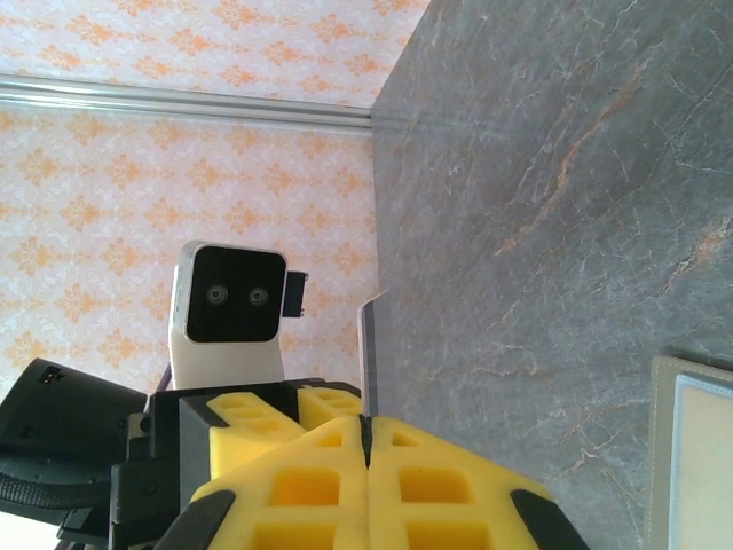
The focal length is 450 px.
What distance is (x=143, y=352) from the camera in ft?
2.274

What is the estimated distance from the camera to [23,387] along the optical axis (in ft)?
0.673

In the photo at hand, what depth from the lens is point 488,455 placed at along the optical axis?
39.7 centimetres

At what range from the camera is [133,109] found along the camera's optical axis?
730 mm

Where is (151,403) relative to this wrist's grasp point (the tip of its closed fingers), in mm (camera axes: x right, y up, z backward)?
(-83, -15, -74)

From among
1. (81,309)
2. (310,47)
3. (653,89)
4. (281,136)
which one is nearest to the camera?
(653,89)

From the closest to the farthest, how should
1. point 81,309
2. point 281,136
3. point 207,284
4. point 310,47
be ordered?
point 207,284, point 310,47, point 81,309, point 281,136

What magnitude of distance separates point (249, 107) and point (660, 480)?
0.758 meters

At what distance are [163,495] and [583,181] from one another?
28.0 centimetres

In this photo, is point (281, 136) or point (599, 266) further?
point (281, 136)

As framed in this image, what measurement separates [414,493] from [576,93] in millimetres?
293

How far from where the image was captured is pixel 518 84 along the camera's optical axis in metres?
0.350

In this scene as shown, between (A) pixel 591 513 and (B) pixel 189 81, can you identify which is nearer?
(A) pixel 591 513

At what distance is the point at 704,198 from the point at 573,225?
0.089m

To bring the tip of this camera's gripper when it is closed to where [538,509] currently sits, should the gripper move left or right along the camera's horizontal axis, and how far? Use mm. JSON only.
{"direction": "right", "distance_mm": 22}

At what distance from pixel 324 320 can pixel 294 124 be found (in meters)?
0.350

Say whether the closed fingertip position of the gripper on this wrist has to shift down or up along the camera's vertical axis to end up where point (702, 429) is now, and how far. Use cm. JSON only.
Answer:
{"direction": "down", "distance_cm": 3.6}

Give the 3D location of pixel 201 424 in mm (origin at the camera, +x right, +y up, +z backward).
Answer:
(-51, -46, -135)

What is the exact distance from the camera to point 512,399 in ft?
1.183

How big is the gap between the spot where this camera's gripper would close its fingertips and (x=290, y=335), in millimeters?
677

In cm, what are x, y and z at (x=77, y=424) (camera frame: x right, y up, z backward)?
(-13.9, -7.3, -21.0)

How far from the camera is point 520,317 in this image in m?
0.351

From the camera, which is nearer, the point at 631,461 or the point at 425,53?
the point at 631,461

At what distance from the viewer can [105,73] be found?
68.5cm

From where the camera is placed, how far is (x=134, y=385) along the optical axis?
0.683 meters

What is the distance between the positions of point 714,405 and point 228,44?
0.672m

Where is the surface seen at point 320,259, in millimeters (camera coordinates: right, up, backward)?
(-89, 21, -787)
